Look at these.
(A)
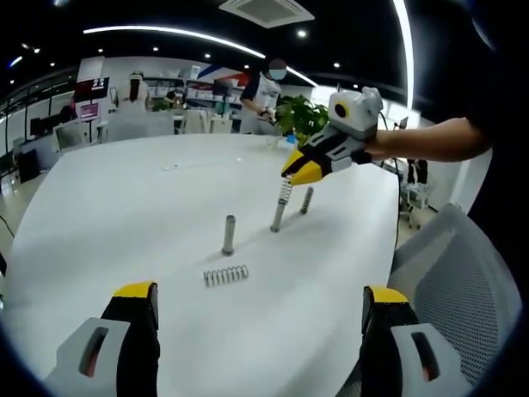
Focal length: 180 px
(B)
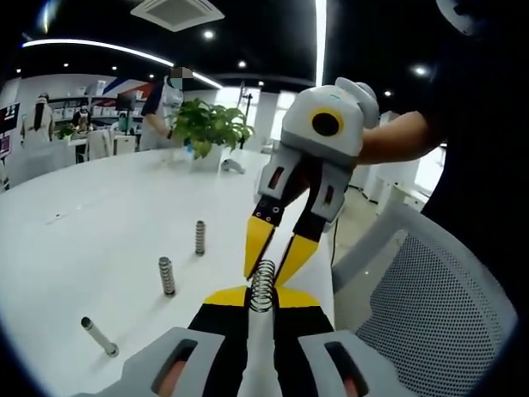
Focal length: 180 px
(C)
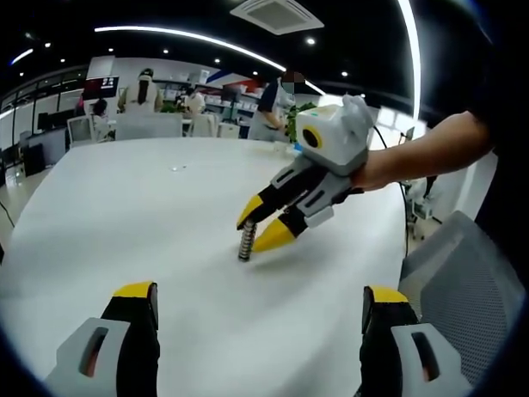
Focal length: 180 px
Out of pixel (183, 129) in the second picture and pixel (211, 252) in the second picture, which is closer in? Pixel (211, 252) in the second picture, it seems.
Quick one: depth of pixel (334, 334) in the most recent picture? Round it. I'd estimate 14 cm.
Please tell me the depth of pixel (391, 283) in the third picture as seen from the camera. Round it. Maybe 22 cm.
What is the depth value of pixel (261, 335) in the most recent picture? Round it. 13 cm.
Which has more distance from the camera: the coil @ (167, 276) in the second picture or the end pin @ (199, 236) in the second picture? The end pin sits farther back.
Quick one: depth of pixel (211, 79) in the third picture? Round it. Roughly 422 cm from the viewpoint.
